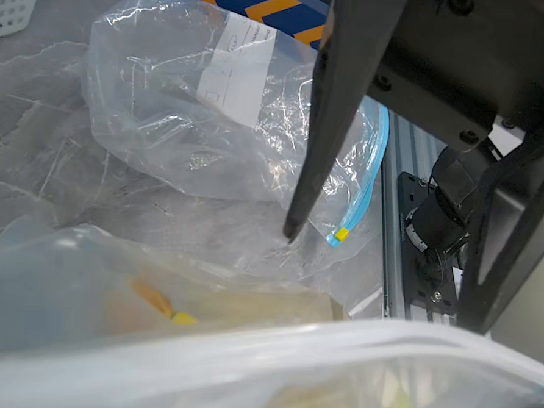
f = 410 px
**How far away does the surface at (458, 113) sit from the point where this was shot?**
~153 millimetres

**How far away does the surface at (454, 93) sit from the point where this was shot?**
~154 millimetres

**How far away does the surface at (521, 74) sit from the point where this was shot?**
~130 millimetres

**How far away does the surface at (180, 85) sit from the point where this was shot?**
~363 millimetres

